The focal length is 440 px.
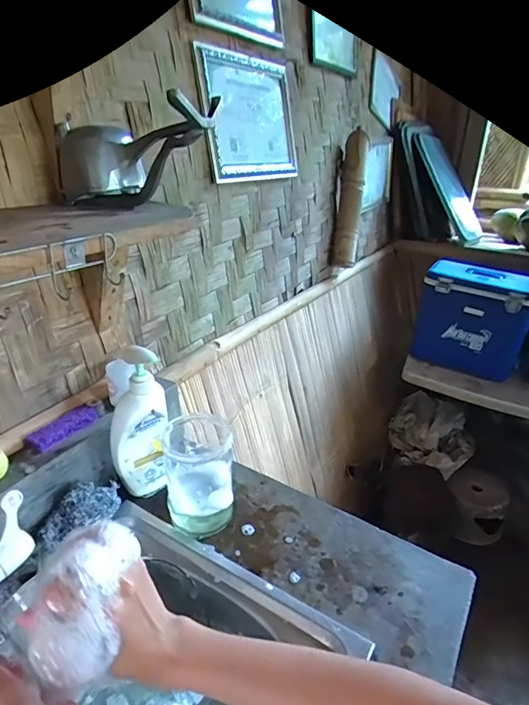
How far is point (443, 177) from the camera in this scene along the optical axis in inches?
75.77

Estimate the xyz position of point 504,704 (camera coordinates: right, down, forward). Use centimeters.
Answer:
(68.1, 99.8, 123.4)

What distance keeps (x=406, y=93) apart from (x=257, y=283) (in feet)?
4.799

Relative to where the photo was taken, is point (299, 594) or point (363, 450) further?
point (363, 450)

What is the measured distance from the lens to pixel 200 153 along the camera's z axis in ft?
2.891

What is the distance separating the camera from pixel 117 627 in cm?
30.3

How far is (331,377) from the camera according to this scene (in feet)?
4.786

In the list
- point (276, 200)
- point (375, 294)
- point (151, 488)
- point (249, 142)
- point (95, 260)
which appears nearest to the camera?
point (95, 260)

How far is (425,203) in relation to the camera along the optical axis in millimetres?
1889

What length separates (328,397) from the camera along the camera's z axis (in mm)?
1439

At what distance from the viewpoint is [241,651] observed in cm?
33.3

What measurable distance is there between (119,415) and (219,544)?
0.771ft

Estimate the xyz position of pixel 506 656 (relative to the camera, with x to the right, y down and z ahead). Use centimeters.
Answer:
(70.9, 89.1, 127.7)

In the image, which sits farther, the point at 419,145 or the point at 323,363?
the point at 419,145

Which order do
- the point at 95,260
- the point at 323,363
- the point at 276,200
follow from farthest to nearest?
the point at 323,363
the point at 276,200
the point at 95,260

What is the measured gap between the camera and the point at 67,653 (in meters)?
0.287

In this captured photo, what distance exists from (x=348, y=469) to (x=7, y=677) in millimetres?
1314

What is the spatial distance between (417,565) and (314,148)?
1.150 metres

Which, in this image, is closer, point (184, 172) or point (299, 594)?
point (299, 594)

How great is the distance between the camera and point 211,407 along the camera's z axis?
38.29 inches

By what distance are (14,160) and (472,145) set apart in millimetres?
2335

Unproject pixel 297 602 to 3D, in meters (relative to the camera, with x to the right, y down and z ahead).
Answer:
(0.040, 0.303, 0.528)

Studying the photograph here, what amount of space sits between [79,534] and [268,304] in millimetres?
886
